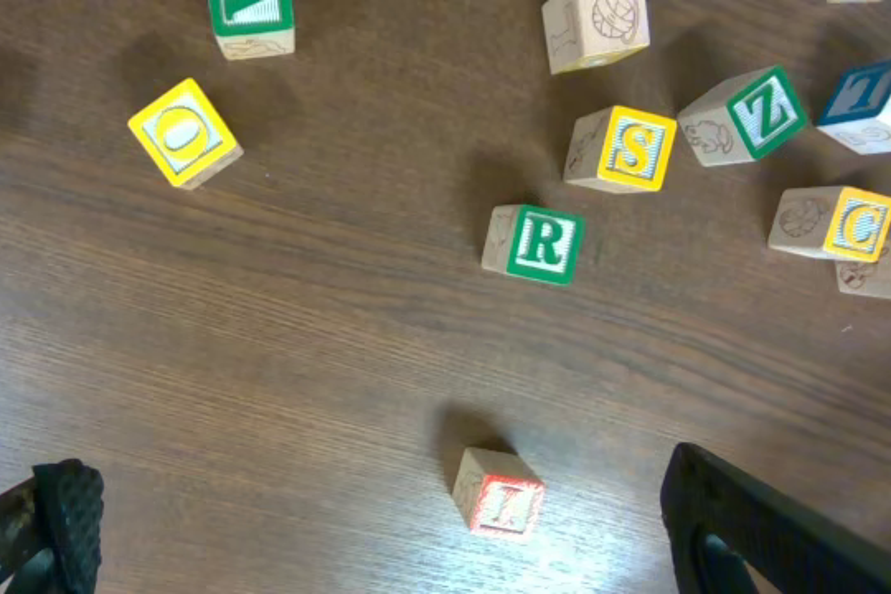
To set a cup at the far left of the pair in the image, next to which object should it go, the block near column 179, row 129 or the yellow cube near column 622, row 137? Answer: the block
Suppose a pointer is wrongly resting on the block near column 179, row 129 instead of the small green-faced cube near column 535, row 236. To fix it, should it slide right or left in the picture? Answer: right
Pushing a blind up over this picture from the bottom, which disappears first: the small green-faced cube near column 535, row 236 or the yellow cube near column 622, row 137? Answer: the small green-faced cube
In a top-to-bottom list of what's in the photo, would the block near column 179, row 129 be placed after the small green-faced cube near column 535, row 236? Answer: no
